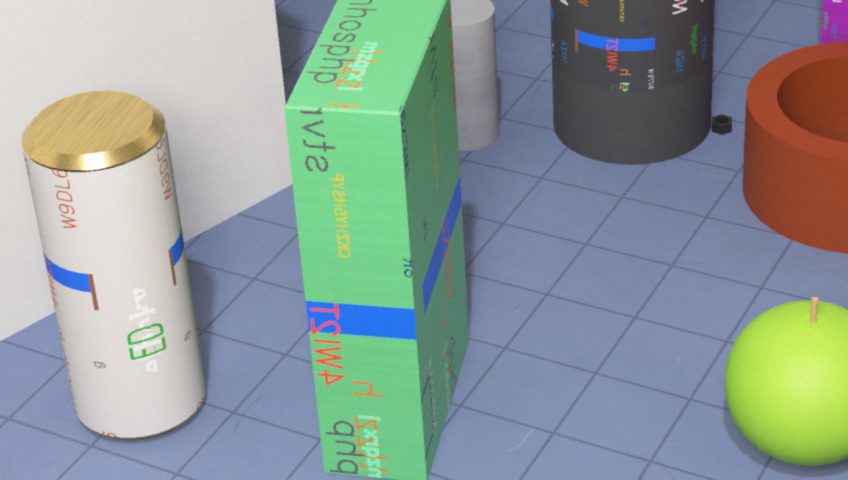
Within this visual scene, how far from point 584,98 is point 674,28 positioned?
56 millimetres

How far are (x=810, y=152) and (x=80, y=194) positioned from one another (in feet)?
1.03

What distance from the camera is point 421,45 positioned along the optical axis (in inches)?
27.79

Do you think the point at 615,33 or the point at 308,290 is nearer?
the point at 308,290

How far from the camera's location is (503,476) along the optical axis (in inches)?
30.07

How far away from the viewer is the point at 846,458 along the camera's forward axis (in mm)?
744

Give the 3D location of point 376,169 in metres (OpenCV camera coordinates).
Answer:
(-0.016, -0.024, 0.684)

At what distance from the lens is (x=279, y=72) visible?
0.91m

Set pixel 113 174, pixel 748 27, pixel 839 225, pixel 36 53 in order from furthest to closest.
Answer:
pixel 748 27 → pixel 839 225 → pixel 36 53 → pixel 113 174

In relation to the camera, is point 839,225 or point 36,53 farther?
point 839,225

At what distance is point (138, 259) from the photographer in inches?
29.25

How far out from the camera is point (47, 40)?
80.8cm

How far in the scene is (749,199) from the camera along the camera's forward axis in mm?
901

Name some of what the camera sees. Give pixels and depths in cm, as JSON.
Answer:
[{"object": "nut", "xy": [721, 124], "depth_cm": 95.3}]

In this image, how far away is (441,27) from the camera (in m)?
0.73

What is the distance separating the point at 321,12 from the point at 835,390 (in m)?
0.45

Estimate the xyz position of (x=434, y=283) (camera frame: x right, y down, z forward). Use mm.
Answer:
(4, 16, 750)

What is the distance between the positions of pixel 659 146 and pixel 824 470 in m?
0.22
